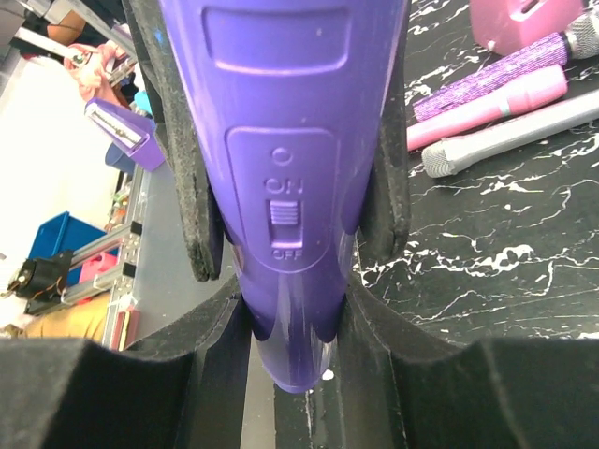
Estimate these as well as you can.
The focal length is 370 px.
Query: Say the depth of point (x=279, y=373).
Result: 0.140m
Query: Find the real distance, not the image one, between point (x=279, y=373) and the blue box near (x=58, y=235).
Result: 2.273m
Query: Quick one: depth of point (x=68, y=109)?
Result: 2.495m
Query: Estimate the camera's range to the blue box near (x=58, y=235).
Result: 1.993m
